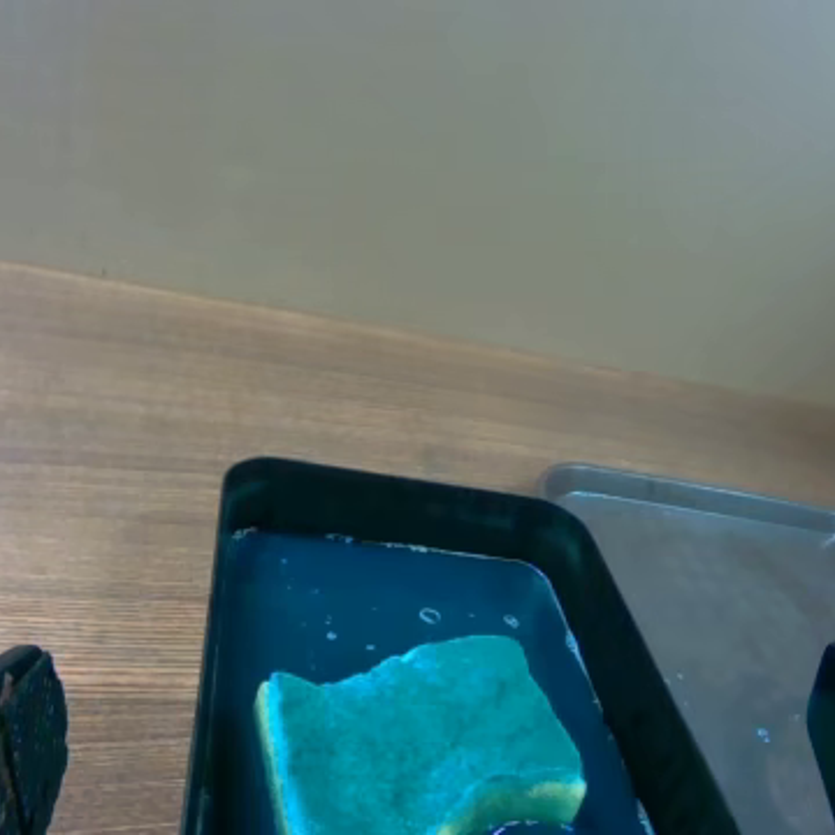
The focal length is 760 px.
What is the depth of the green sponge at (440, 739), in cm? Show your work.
True size ~ 10.9 cm
Opposite edges: (264, 762), (559, 725)
Apparent size = sqrt((559 - 264)**2 + (762 - 725)**2) = 297 px
Distance from the camera = focal length * true size / apparent size = 760 * 10.9 / 297 = 27.9 cm
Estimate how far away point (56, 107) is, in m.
0.497
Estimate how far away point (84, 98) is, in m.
0.497
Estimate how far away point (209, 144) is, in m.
0.531
